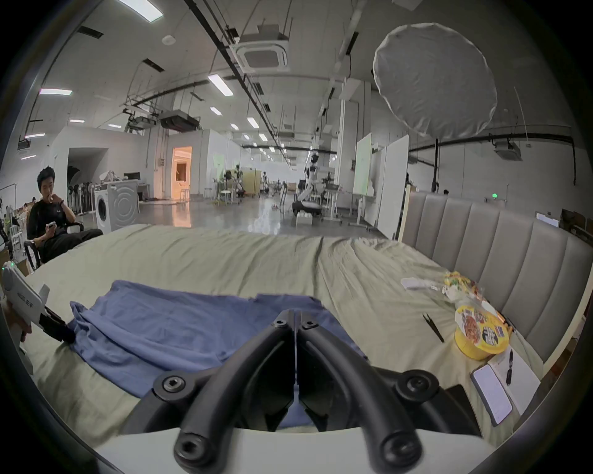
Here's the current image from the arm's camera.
<question>For pixel (308, 91) and pixel (309, 278), how much farther from the camera is the first?</question>
<answer>About 4.72 meters</answer>
<question>For pixel (254, 190) and pixel (290, 229), how much farther from the camera is the first?</question>
<answer>About 3.87 meters</answer>
<question>For pixel (341, 207) and pixel (334, 228), how much farther from the camera is the first?</question>
<answer>About 2.27 meters</answer>
